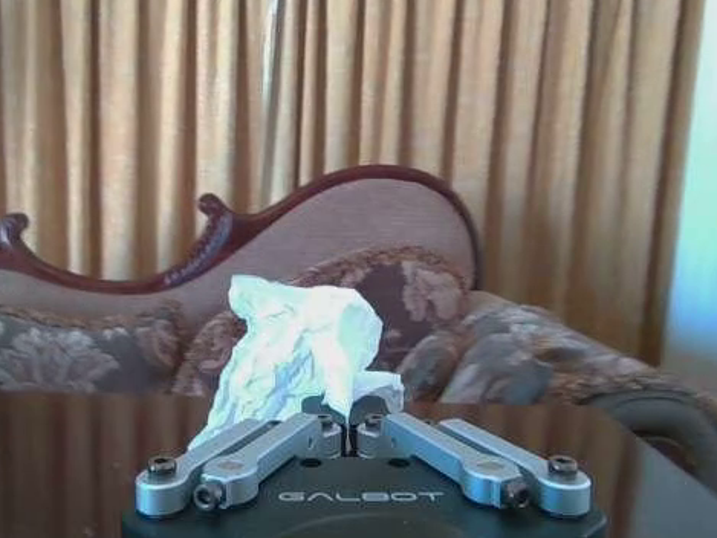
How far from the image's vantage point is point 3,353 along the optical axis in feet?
4.572

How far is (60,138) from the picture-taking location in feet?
6.951

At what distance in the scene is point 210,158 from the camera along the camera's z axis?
2.176 m

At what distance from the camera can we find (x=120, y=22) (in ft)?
6.808

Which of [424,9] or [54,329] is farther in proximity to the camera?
[424,9]

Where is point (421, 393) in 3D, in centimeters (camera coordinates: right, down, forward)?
(12.1, 24.2, 117.7)

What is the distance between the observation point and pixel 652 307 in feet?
8.150

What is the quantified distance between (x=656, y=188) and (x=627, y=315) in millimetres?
517

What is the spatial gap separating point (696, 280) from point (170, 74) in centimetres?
191.5

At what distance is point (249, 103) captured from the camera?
218.1cm

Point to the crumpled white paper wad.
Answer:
[291,344]

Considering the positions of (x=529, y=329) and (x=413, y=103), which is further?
(x=413, y=103)

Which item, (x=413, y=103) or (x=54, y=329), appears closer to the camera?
(x=54, y=329)

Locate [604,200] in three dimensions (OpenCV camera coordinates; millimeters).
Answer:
(978, -273, 2462)

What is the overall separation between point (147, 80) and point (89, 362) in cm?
115.4

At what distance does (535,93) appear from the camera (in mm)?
2356

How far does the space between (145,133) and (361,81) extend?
830 millimetres

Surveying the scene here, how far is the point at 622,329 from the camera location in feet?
8.249
